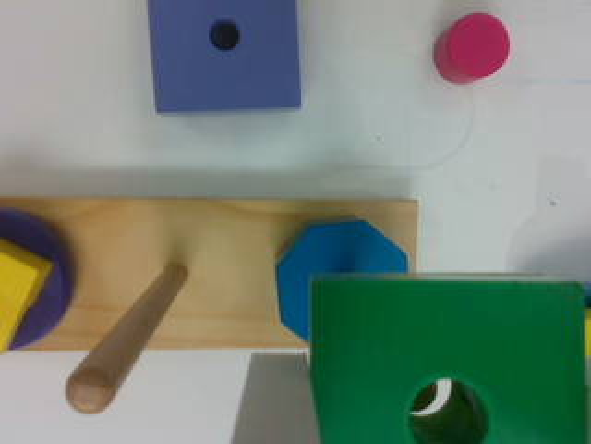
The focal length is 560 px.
(1) Compute the depth of point (124, 32) in camera coordinates. Give it in m.
Solution: 0.327 metres.
(2) Tell me how far into the scene point (71, 141) sits, measured from the camera. Give it in m.
Solution: 0.332 metres.
(3) Say which is more distant from the camera: point (34, 97) or point (102, 370).
Solution: Point (34, 97).
